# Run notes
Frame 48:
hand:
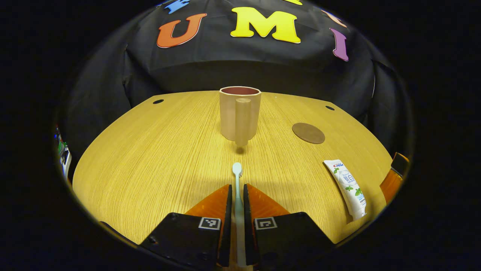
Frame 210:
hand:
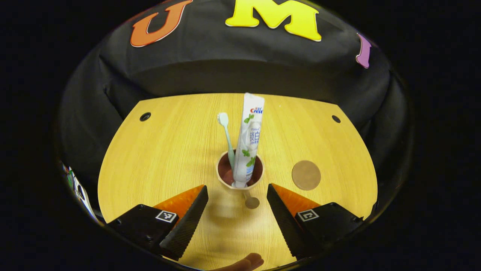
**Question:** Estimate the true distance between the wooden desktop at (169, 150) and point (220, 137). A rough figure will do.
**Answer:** ~16 centimetres

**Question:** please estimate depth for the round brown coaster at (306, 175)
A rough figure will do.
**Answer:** ~27 centimetres

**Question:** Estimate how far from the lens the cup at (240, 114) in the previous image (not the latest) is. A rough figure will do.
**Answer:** ~16 centimetres

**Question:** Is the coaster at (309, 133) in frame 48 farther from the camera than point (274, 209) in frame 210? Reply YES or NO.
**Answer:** YES

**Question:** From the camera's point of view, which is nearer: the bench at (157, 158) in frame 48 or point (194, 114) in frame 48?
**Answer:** the bench at (157, 158) in frame 48

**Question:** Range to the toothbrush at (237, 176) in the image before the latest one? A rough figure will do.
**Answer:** ~15 centimetres

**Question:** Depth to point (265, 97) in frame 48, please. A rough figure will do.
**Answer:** ~45 centimetres

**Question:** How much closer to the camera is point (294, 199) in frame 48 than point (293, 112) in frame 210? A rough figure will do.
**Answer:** 29 centimetres

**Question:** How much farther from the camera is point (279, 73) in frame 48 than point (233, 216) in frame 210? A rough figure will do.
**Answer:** 26 centimetres

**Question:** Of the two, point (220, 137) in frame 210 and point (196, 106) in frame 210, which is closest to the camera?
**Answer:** point (220, 137) in frame 210

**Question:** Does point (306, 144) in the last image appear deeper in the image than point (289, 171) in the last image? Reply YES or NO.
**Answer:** YES

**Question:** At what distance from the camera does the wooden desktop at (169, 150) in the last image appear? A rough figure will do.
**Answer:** ~29 centimetres

